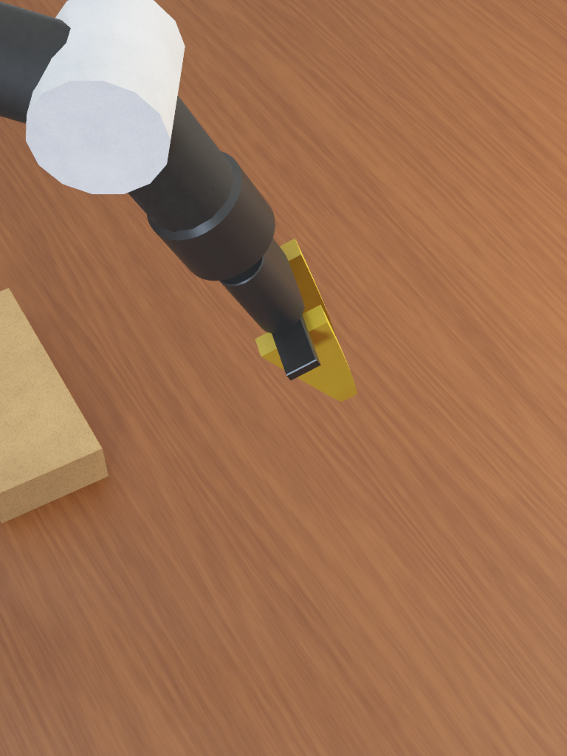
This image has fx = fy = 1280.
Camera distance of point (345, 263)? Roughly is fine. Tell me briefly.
It's roughly 114 centimeters from the lens.

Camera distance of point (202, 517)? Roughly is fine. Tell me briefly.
It's roughly 96 centimeters from the lens.

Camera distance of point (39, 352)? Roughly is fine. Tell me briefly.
It's roughly 103 centimeters from the lens.

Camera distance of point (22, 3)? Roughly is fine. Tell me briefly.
It's roughly 142 centimeters from the lens.

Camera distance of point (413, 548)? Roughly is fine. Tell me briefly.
It's roughly 94 centimeters from the lens.

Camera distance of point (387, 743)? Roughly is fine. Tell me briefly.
It's roughly 84 centimeters from the lens.

